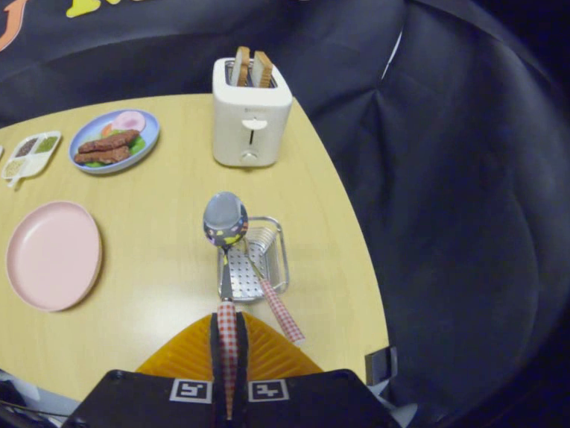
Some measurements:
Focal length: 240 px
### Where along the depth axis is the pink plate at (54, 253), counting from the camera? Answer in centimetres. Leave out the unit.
24.2

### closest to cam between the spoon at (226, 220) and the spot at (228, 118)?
spoon at (226, 220)

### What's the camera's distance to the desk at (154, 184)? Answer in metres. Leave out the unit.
0.379

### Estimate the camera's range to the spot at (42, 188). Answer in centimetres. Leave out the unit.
29.2

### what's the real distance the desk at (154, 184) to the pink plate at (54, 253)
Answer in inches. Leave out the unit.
9.2

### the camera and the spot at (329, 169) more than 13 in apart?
Yes.

